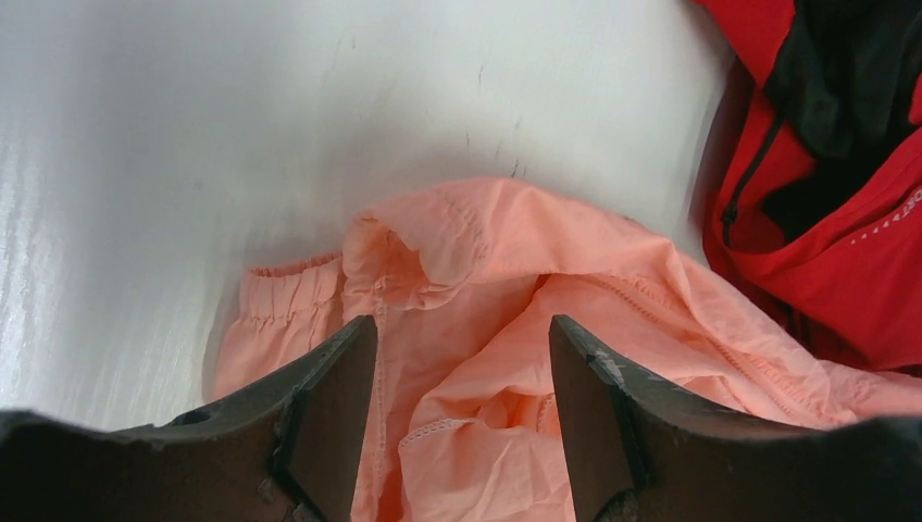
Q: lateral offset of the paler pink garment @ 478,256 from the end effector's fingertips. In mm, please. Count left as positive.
-6
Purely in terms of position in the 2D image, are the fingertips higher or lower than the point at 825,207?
lower
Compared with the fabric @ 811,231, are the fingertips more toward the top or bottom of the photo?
bottom
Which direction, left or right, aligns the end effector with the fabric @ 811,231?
right
